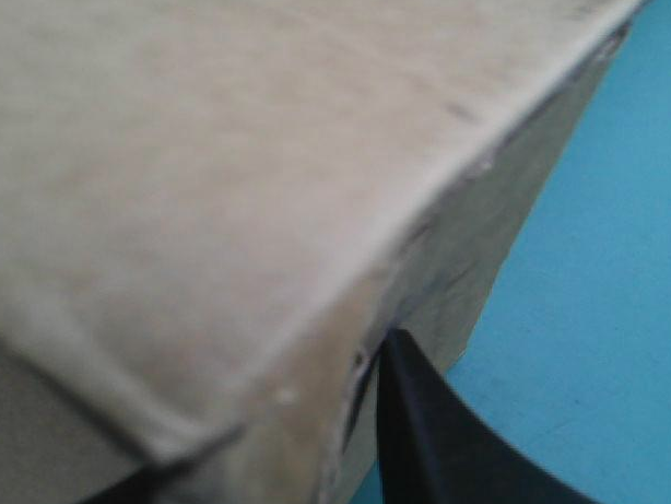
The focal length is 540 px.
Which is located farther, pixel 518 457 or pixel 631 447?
pixel 631 447

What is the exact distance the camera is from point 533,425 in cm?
23.6

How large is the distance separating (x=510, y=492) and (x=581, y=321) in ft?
0.69

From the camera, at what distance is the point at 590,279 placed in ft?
0.86

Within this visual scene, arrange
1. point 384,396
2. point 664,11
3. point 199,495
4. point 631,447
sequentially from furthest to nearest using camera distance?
point 664,11 → point 631,447 → point 384,396 → point 199,495

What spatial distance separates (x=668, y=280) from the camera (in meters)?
0.26

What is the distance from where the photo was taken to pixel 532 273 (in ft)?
0.87

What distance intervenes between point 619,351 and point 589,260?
45 mm

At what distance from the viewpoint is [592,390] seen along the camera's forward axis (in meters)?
0.24

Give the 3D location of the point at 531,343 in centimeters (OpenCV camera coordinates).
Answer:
(9.0, 4.2, 25.1)

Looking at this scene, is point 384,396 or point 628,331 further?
point 628,331

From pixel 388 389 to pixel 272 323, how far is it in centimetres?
3.9

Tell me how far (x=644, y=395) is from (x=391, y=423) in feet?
0.61

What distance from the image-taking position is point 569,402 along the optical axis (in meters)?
0.24

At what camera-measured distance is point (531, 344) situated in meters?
0.25

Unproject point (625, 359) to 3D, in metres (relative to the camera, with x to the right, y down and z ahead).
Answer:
(0.129, 0.048, 0.246)

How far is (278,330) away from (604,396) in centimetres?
21.4

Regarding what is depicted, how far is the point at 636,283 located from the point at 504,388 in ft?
0.28

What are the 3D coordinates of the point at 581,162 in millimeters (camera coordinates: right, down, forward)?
(133, -48, 291)

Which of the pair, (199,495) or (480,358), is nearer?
(199,495)

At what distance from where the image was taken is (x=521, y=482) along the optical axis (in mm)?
68

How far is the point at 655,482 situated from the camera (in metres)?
0.22

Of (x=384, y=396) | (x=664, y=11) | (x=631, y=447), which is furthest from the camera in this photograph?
(x=664, y=11)
